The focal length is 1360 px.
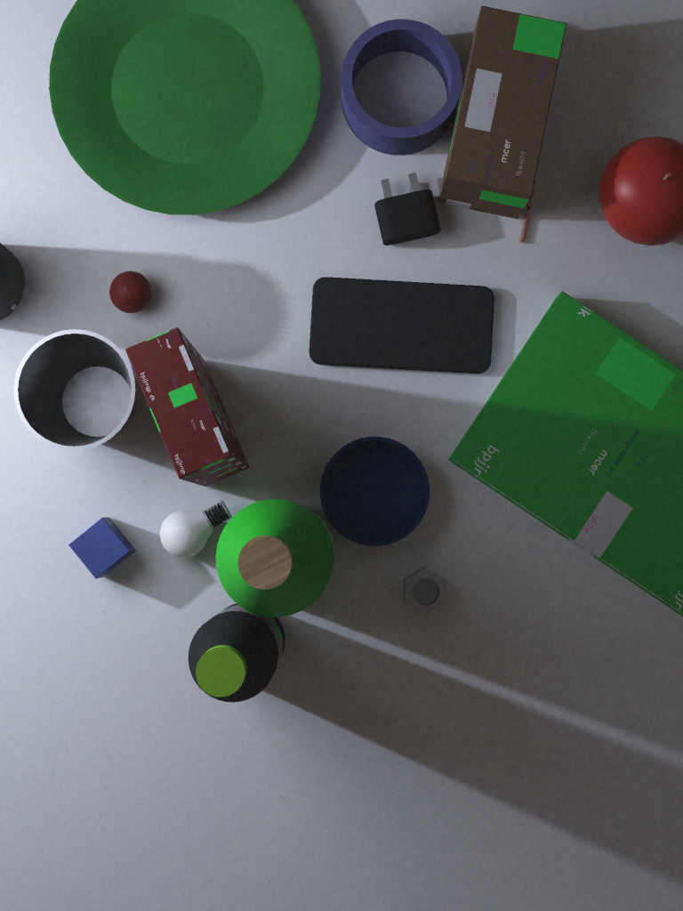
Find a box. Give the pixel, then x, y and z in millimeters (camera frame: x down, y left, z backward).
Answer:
(502, 112), at (-252, -118, -995)

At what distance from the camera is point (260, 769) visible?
104.9cm

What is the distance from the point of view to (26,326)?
3.501 feet

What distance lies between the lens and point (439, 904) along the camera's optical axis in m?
1.04

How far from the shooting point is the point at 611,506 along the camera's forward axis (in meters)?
1.03

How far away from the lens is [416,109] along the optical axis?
3.531ft

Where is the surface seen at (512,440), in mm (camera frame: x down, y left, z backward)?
(-11, -131, -1035)

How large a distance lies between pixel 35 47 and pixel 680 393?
576 mm

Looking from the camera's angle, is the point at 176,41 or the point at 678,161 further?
the point at 176,41

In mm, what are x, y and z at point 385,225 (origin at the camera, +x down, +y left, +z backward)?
(-178, -34, -1049)

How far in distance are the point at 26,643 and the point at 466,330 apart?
1.380 ft

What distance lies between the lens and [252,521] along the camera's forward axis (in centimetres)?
84.7

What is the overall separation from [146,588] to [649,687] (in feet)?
1.31

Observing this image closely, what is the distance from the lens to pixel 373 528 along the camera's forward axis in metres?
1.05

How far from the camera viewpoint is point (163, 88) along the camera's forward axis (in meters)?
1.07

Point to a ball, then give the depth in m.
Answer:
(130, 292), 1.036 m

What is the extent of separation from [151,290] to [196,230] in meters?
0.06
